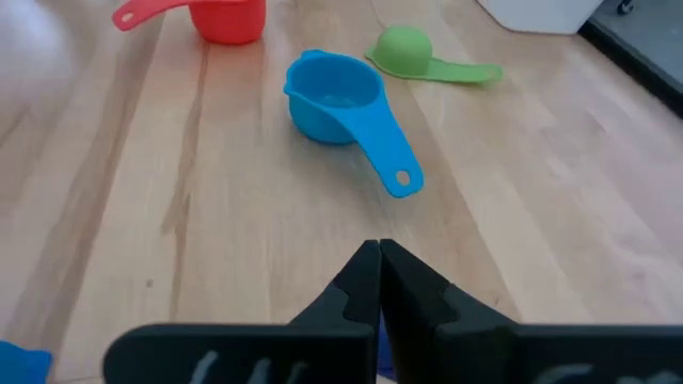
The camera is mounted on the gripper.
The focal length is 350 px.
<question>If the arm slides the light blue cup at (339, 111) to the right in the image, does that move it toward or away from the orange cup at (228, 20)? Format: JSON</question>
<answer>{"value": "away from"}</answer>
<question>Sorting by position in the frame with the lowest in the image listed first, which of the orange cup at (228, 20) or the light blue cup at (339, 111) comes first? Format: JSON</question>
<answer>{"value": "the light blue cup"}</answer>
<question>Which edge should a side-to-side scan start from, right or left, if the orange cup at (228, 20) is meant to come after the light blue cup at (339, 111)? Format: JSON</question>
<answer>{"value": "right"}</answer>
